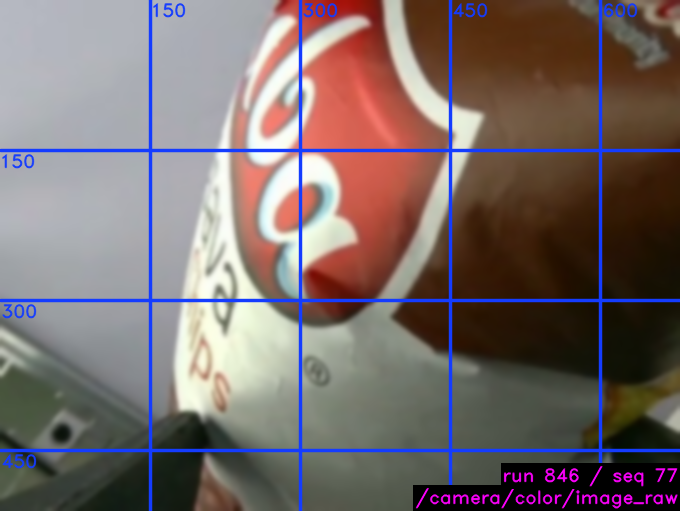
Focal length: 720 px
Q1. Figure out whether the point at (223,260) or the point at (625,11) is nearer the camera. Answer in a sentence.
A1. The point at (625,11) is closer to the camera.

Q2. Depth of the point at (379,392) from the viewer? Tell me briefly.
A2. About 10.9 cm.

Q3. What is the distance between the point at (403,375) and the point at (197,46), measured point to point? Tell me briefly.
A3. Straight line: 79.9 cm.

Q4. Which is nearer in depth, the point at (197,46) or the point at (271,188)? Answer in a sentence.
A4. That's the point at (271,188).

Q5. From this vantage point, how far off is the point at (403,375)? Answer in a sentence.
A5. It's 10.4 cm away.

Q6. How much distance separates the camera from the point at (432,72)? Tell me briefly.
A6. 9.3 cm or so.

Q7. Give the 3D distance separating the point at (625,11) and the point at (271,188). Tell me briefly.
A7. Approximately 5.5 cm.

